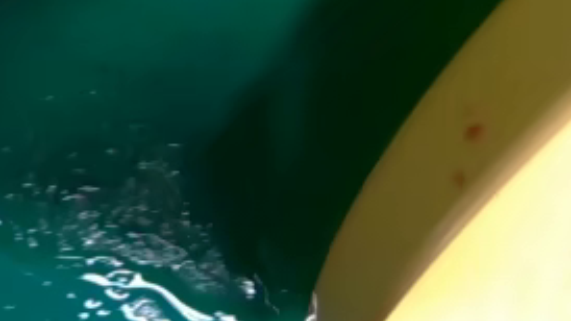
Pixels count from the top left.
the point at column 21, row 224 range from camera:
3.1 inches.
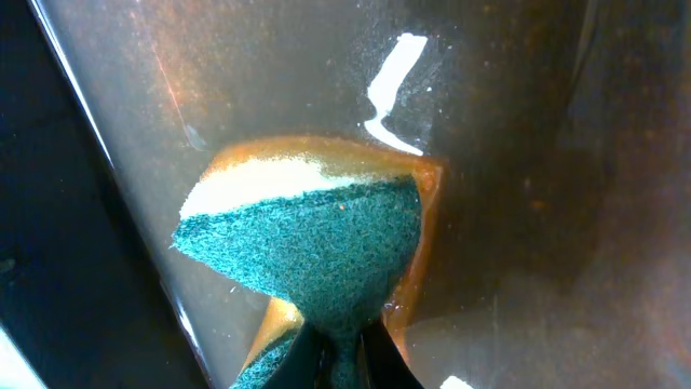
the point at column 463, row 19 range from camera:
2.5 inches.
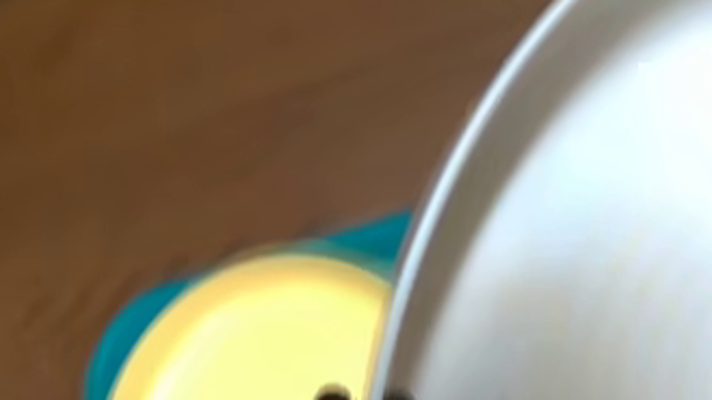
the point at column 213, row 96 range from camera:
17.8 inches.
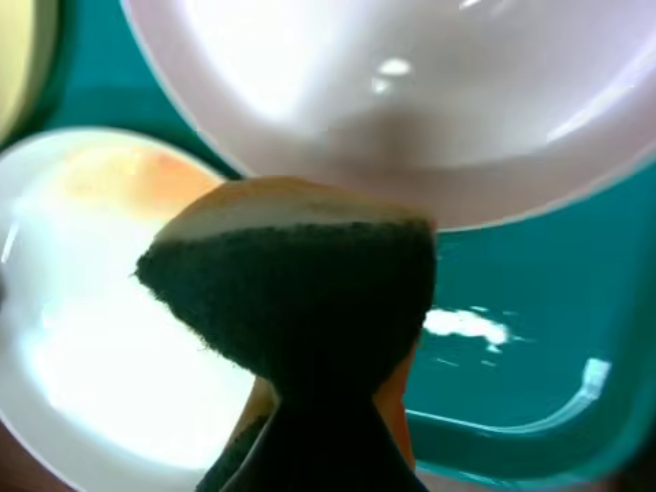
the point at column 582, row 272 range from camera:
6.1 inches.
